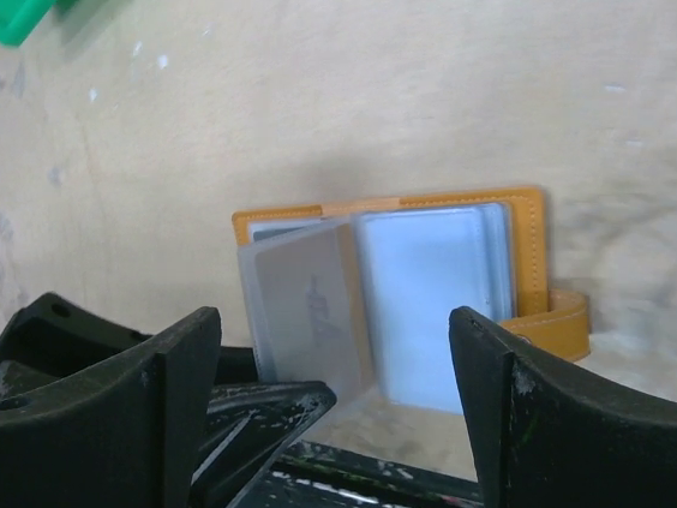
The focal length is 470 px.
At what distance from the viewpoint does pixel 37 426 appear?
2.35 inches

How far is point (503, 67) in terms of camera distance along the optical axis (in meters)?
0.177

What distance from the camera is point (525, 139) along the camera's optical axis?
0.589ft

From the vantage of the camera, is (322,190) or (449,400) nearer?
(449,400)

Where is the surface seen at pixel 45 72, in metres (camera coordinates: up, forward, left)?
(0.124, 0.322, 0.201)

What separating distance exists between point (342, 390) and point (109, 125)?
0.739 feet

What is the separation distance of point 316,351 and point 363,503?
0.128 meters

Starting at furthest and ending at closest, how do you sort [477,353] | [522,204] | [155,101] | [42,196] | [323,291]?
[42,196] > [155,101] > [323,291] > [522,204] > [477,353]

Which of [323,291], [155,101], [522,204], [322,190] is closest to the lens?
[522,204]

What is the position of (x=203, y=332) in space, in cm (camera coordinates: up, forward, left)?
(-2.2, 13.1, 3.8)

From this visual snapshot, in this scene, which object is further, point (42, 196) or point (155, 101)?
point (42, 196)

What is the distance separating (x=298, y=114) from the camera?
228mm

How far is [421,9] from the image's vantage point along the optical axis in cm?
18.6

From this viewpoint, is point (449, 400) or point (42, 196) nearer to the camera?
point (449, 400)

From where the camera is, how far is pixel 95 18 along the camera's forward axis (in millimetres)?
282

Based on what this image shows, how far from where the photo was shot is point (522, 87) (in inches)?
6.90

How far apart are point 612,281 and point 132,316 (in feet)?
1.014

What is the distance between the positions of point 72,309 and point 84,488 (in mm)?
142

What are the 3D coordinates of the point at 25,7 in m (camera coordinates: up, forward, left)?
(0.136, 0.260, 0.172)

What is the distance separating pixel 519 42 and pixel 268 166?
129 millimetres

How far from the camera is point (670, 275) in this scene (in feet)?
0.545

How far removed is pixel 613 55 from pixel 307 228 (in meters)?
0.127

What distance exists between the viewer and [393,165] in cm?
21.0
